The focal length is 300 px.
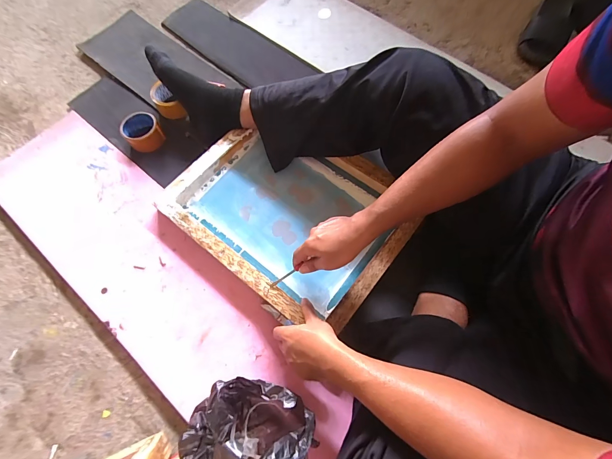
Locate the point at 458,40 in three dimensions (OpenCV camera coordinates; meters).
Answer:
(0.432, -0.534, 0.844)

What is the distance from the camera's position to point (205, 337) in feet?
1.845

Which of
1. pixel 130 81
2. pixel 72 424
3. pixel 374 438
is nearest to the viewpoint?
pixel 374 438

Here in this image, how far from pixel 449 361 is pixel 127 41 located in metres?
1.084

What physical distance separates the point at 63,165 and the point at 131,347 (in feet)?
1.563

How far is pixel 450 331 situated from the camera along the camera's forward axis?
1.609ft

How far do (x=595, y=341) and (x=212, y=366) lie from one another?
0.536 m

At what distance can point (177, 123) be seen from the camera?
74.1 cm

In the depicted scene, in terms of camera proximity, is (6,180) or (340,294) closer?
(340,294)

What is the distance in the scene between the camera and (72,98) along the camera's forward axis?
31.60 inches

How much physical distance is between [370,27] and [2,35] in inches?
42.15

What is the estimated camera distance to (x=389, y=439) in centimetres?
37.3

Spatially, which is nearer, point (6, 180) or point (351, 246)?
point (351, 246)

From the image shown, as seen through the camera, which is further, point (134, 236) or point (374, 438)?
point (134, 236)

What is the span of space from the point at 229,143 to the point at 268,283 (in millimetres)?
338

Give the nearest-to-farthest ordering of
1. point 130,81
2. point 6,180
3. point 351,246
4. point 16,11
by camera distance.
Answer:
point 351,246 < point 6,180 < point 130,81 < point 16,11

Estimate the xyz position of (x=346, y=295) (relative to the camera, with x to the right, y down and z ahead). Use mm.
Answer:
(75, 123, 555)

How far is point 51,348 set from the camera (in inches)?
22.66

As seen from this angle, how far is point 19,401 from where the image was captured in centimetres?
54.0

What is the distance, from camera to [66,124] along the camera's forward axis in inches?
29.41

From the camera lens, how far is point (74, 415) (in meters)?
0.530

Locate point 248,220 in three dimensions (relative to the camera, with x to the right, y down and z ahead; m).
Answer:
(-0.124, -0.019, 0.643)

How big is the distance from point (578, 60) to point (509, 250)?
28.2 cm
